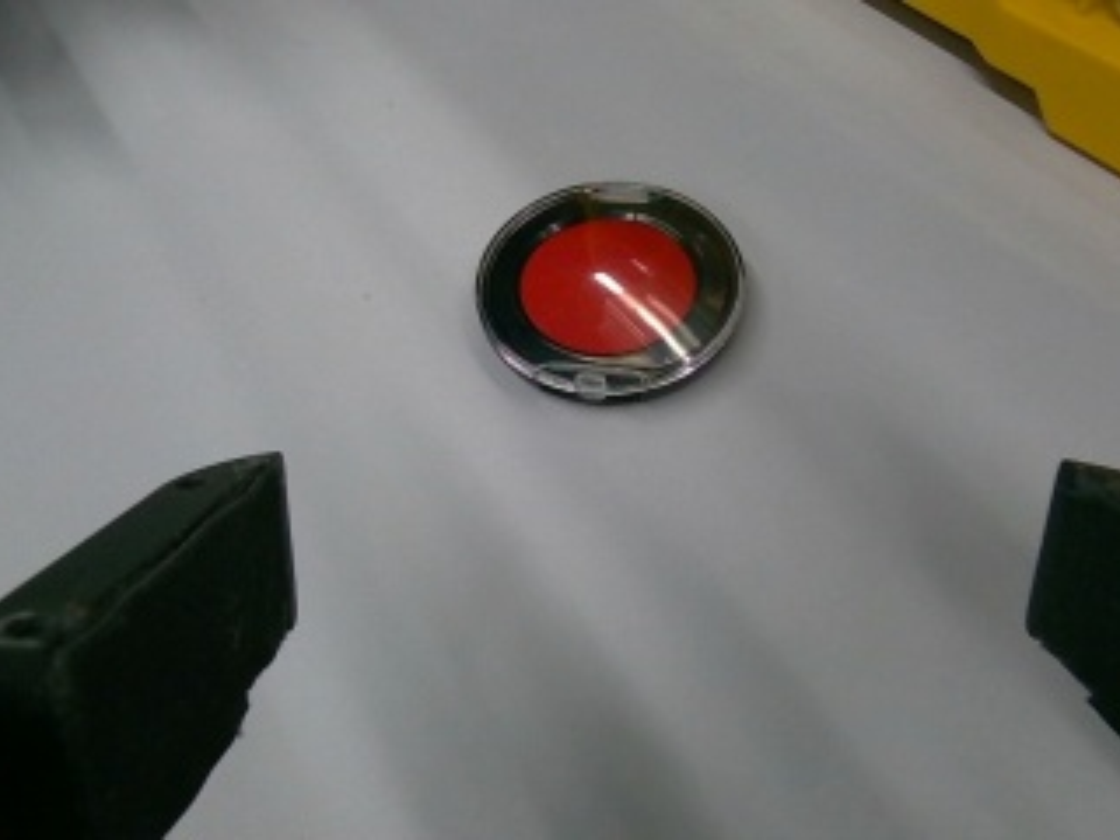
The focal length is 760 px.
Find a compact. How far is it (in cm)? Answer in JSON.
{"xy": [614, 267], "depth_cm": 18.0}
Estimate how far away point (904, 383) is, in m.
0.167
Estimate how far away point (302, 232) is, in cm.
20.4
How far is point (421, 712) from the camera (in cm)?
13.9
